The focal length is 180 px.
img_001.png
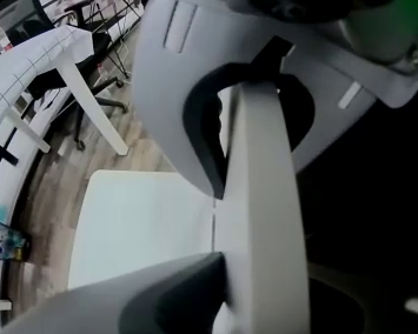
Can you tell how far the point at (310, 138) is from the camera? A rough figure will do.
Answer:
9 centimetres.
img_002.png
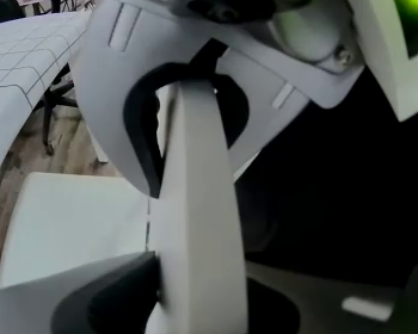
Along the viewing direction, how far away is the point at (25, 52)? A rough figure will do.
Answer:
20 centimetres.
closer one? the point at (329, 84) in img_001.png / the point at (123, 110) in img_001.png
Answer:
The point at (329, 84) in img_001.png.
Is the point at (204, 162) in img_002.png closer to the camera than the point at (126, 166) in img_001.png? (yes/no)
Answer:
Yes.
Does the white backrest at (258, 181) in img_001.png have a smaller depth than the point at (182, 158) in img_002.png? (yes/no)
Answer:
Yes.
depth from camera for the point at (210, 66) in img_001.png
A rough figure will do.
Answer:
7 centimetres.
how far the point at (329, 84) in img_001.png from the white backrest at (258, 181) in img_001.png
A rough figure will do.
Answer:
6 centimetres.
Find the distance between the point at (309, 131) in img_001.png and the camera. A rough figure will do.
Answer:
9 centimetres.
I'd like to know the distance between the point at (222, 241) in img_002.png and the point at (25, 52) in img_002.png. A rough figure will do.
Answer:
45 centimetres.
